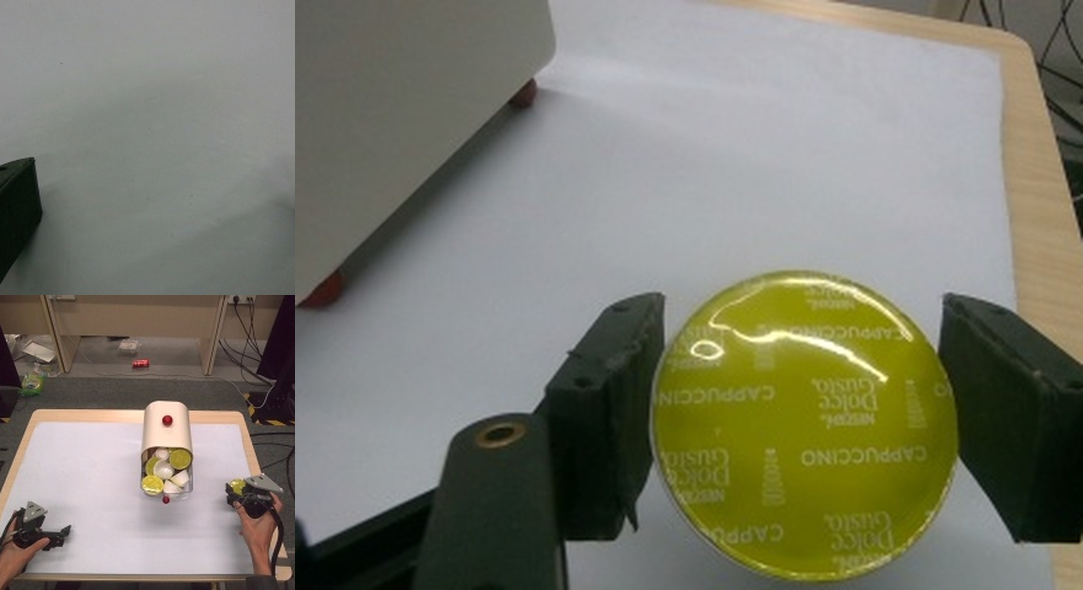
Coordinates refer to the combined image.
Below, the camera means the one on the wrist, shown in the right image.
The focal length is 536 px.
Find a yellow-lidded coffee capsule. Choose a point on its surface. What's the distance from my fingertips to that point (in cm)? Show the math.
Where the fingertips would meet: at (793, 336), depth ≈ 11.2 cm
Yellow-lidded coffee capsule: at (803, 426), depth ≈ 7.3 cm
Ahead = object depth - fingertip depth = 7.3 - 11.2 = -3.9 cm
Right of the fingertips ≈ -0.2 cm
Down from the fingertips ≈ 1.0 cm
Total distance = sqrt(ahead^2 + right^2 + down^2) = sqrt((-3.9)^2 + (-0.2)^2 + 1.0^2) = 4.0 cm
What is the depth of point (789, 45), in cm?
30.2
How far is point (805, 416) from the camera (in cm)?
7.4
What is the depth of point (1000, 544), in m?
0.138
